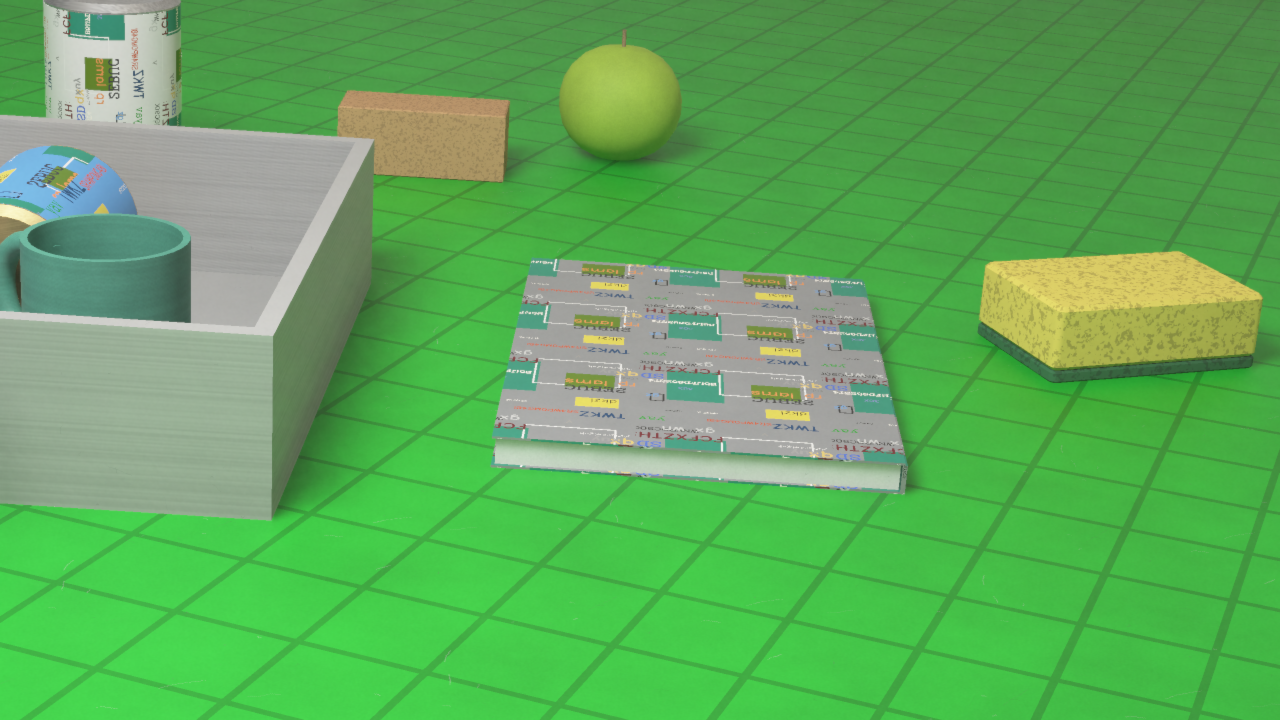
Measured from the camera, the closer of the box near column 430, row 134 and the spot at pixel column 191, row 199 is the spot at pixel column 191, row 199.
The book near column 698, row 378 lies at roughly 1.014 m from the camera.
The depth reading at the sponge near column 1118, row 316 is 1.078 m.
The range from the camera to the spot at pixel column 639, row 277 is 1.148 m.
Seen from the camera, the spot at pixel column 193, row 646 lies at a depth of 0.773 m.
